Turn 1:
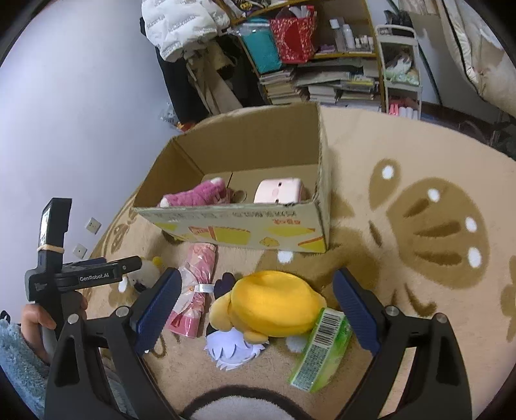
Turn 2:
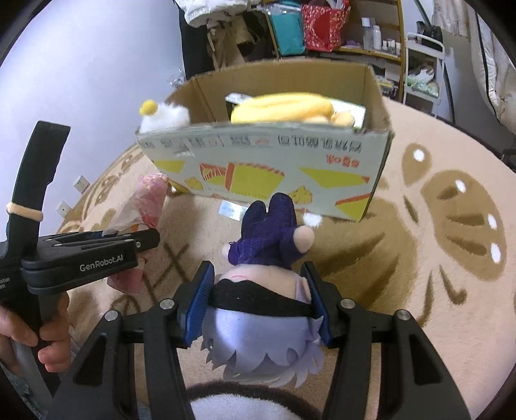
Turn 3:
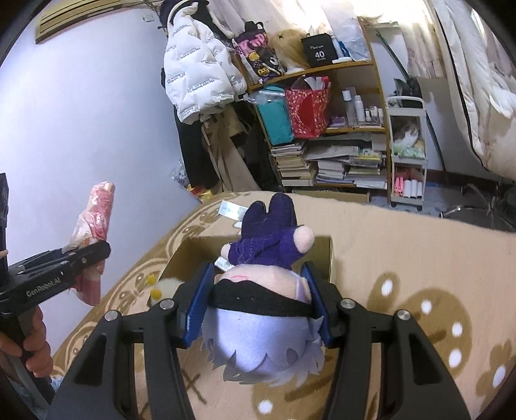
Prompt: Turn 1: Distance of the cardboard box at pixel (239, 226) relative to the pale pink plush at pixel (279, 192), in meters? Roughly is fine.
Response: 0.06

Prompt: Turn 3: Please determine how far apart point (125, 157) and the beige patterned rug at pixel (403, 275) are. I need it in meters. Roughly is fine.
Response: 1.41

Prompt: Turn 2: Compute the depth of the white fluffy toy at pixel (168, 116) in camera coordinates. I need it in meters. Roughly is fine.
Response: 0.17

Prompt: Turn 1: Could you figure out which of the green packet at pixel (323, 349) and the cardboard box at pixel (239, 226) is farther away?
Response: cardboard box

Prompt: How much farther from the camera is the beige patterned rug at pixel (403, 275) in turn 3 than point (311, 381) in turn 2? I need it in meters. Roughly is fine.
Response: 0.13

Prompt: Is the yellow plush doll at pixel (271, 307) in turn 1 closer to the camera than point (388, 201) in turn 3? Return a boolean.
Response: True

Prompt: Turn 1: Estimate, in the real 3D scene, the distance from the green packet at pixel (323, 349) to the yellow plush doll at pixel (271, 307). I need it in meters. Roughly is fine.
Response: 0.06

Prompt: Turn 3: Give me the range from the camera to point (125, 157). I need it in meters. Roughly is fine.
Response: 1.03

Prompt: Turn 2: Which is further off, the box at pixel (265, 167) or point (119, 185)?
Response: point (119, 185)

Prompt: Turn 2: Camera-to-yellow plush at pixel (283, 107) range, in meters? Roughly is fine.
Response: 0.12

